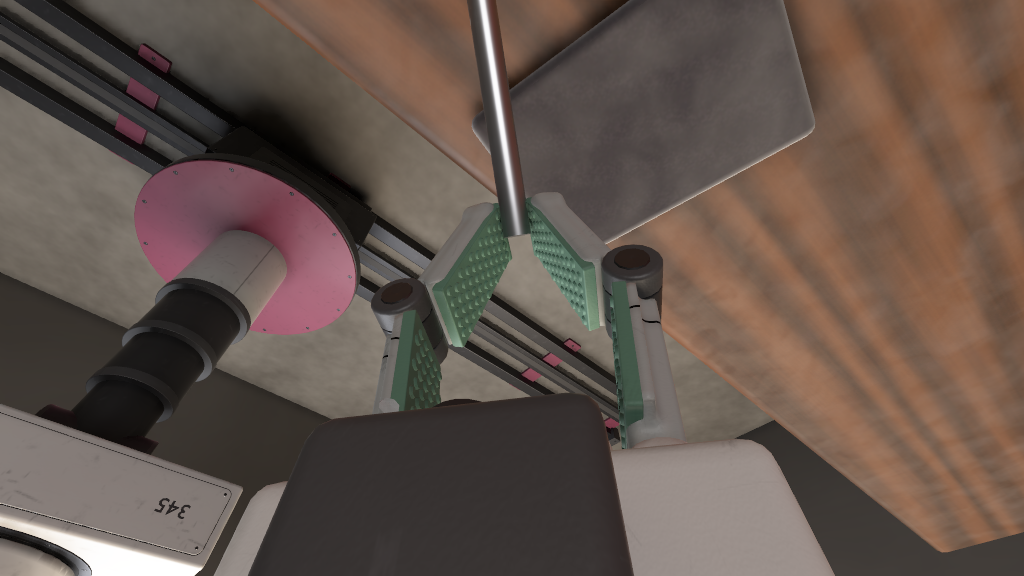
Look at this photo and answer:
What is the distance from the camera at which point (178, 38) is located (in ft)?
3.09

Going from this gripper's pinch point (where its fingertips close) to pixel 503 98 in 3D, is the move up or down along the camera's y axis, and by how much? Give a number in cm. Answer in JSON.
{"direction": "up", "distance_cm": 4.7}

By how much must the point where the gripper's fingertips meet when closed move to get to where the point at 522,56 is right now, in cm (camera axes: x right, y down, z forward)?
(0.4, -12.0, 10.1)

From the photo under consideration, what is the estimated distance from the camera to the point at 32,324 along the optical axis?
1318mm

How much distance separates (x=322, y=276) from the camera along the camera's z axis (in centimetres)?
101.1

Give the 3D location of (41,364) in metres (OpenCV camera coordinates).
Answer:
(-1.389, 0.226, 1.276)

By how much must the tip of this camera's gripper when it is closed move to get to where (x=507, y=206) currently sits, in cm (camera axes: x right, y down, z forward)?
(-0.4, -1.1, -0.6)

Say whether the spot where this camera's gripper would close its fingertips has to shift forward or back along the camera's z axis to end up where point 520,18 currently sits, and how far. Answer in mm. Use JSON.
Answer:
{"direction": "forward", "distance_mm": 89}

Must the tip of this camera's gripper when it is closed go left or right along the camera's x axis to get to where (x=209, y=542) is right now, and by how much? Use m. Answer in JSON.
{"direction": "left", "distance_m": 0.369}

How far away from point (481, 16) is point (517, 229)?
0.238 ft

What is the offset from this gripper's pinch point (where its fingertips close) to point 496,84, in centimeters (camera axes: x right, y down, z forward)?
(-0.8, -5.2, -1.0)

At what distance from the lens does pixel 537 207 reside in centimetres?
14.8

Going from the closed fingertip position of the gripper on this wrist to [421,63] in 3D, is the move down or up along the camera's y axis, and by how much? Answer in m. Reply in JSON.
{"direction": "up", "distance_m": 0.118}

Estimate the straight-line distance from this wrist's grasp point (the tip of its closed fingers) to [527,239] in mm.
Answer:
1097

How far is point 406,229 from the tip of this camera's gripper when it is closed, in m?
1.12

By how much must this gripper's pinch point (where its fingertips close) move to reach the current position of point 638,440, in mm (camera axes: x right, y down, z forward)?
(22, 47, -75)

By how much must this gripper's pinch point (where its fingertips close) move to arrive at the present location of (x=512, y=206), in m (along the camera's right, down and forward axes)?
(-0.002, -0.011, -0.007)

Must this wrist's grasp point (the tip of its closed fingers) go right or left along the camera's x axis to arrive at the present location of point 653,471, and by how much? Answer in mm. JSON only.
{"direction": "right", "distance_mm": 16}
